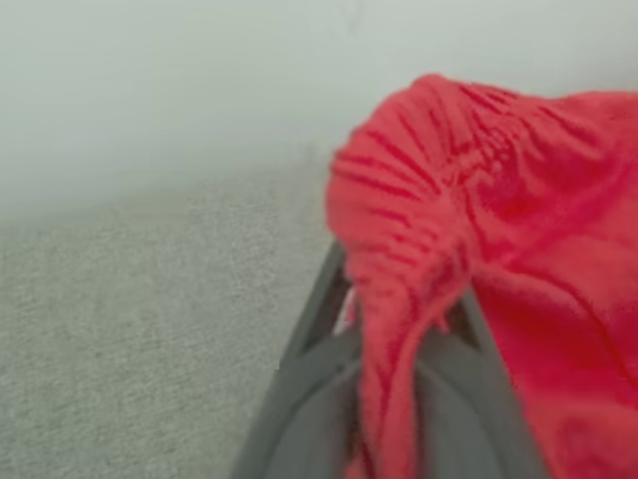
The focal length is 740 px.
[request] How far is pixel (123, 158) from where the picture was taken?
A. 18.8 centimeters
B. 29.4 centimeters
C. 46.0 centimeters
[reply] C
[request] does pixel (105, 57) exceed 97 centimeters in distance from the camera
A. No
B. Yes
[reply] A
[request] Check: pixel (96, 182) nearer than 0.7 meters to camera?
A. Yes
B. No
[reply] A
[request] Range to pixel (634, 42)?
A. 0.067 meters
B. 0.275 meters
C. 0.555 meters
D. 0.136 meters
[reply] C
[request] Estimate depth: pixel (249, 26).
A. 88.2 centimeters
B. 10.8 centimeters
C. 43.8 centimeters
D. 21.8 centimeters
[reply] C
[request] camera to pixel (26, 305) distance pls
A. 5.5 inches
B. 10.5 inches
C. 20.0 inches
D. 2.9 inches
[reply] B
